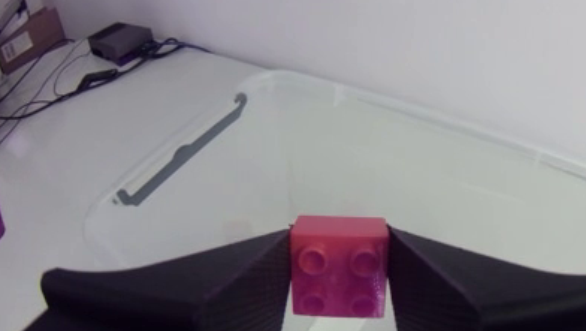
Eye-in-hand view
distance from camera to the red duplo brick @ 338,267 (millimeters): 97
pixel 109,80 distance from lens (millimeters): 705
lens-to-pixel 350,18 distance (millimeters): 457
depth at pixel 461,51 (millimeters): 380
pixel 62,219 z distance from camera (millimeters): 406
farther one between pixel 111,243 and pixel 320,77: pixel 320,77
est. distance pixel 111,243 to the red duplo brick @ 338,267 (millimeters): 138
